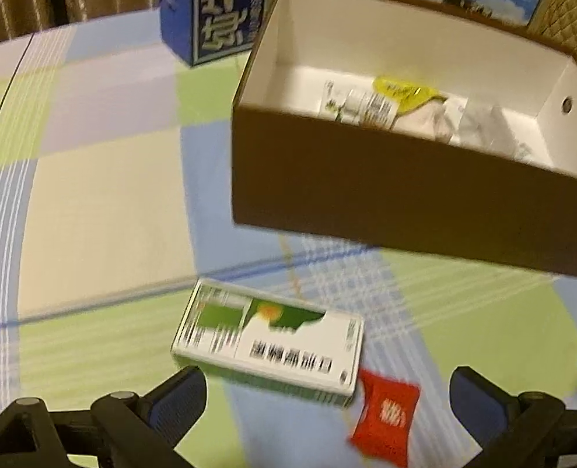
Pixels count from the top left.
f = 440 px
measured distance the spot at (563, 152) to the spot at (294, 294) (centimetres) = 35.3
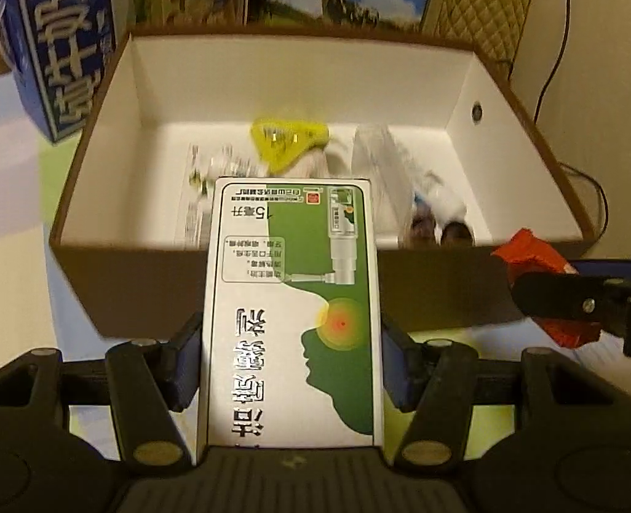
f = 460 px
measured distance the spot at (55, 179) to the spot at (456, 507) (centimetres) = 44.1
